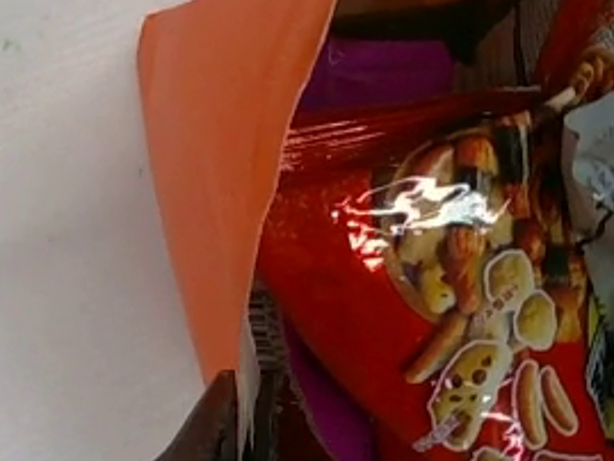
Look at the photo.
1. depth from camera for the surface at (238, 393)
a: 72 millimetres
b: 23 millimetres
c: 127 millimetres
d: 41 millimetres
c: 127 millimetres
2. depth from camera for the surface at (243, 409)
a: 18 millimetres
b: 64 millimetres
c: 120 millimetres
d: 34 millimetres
c: 120 millimetres
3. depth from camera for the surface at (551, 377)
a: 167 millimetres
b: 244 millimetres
a: 167 millimetres
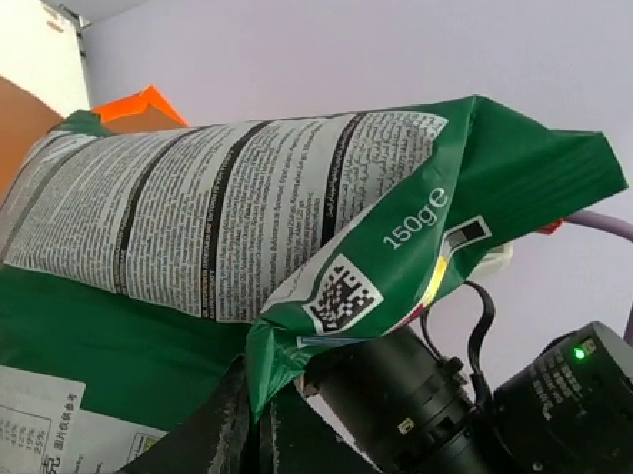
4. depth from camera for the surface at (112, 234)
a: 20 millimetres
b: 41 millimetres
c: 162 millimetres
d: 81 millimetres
c: 162 millimetres
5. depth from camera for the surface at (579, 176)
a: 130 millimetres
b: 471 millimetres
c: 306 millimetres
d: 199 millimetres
a: 130 millimetres
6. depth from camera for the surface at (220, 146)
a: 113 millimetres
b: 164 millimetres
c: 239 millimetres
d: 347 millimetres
b: 164 millimetres
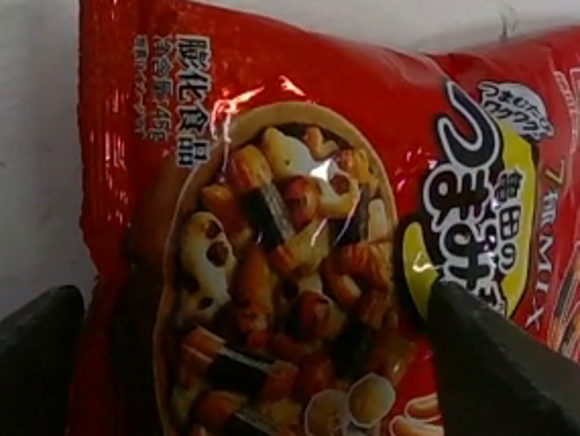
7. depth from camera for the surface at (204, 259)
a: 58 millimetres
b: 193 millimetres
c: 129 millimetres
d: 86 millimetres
c: 129 millimetres
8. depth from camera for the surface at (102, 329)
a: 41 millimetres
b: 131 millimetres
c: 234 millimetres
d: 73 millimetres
b: 131 millimetres
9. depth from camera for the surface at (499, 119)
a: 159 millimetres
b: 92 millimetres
a: 159 millimetres
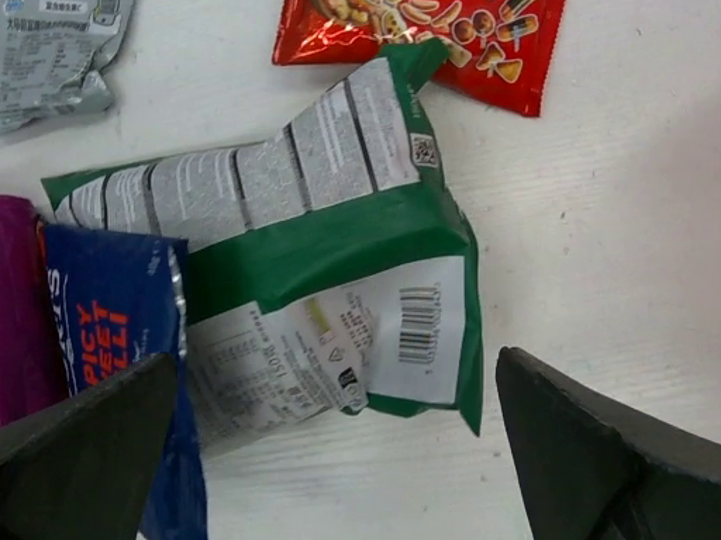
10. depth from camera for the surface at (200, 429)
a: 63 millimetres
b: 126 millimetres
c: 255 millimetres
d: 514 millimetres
c: 255 millimetres
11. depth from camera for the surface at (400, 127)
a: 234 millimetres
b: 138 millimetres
a: 234 millimetres
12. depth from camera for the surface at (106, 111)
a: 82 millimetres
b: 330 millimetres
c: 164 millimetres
b: 330 millimetres
